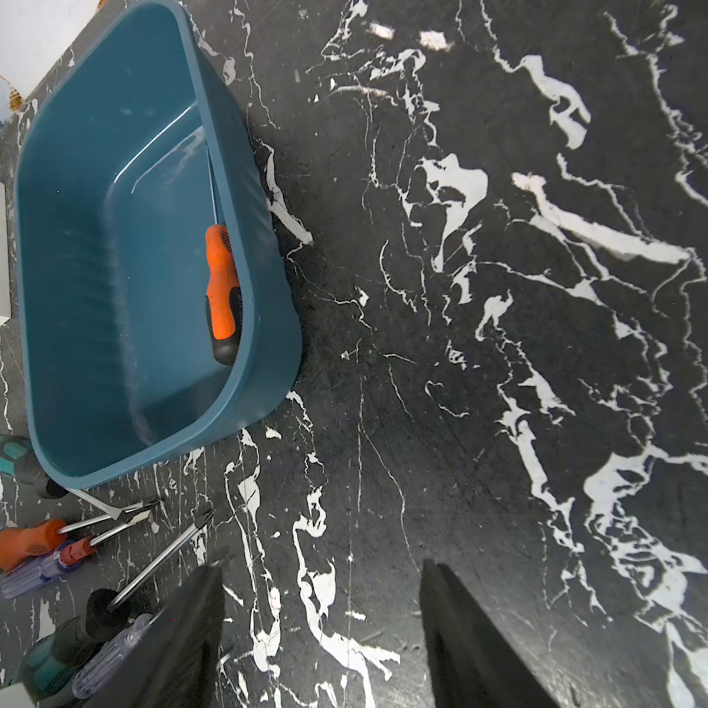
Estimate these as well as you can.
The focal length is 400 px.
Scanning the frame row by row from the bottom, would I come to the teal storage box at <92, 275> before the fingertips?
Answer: no
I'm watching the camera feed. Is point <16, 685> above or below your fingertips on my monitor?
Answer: below
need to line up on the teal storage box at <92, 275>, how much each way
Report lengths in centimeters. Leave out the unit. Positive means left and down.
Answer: [17.1, -0.9]
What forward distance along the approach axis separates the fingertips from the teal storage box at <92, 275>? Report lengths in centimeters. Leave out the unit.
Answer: 22.2
